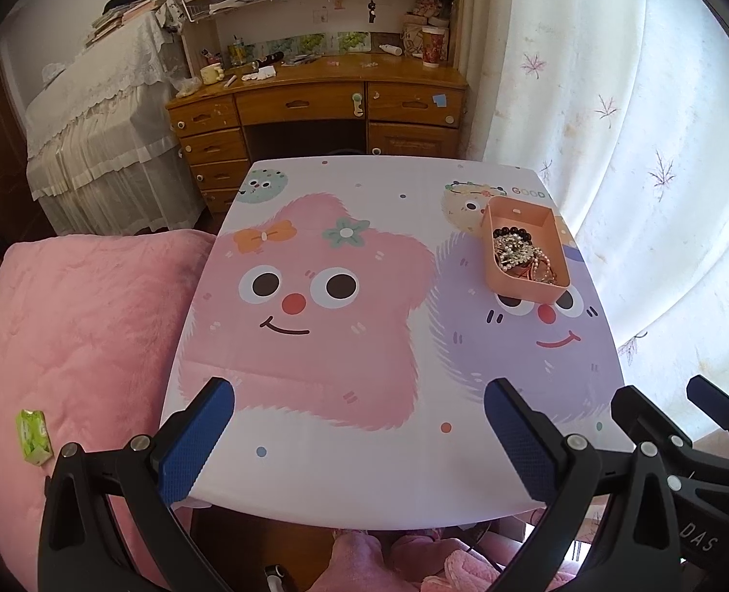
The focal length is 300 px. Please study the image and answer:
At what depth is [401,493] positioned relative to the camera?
28.2cm

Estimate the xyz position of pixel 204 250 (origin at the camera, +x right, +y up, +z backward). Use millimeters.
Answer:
(-434, 121, -718)

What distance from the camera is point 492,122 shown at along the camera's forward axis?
630mm

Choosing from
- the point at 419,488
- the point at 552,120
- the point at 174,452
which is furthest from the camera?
the point at 552,120

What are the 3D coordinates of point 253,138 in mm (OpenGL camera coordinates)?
(-471, 670, -1079)

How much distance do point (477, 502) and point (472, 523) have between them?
0.029 meters

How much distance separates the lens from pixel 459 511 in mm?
264

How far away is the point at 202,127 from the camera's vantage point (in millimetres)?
983

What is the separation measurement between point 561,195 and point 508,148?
0.218m

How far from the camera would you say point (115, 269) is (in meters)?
0.644

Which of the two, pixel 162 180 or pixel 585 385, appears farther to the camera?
pixel 162 180

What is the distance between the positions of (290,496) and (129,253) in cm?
80.1

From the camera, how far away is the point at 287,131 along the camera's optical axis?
1.047 meters

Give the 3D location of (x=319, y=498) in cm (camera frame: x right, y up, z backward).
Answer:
(-5.1, -23.3, -28.0)

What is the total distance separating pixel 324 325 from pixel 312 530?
0.836 meters

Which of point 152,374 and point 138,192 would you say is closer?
point 152,374

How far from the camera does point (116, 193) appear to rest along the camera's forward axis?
3.696 feet

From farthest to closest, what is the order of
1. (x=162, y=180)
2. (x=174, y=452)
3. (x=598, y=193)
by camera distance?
1. (x=162, y=180)
2. (x=598, y=193)
3. (x=174, y=452)

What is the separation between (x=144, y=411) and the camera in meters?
0.471

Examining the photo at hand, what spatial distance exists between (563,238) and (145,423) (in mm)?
932

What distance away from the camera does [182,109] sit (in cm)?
89.0

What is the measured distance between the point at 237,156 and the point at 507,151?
3.522 ft

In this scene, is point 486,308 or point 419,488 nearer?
point 419,488
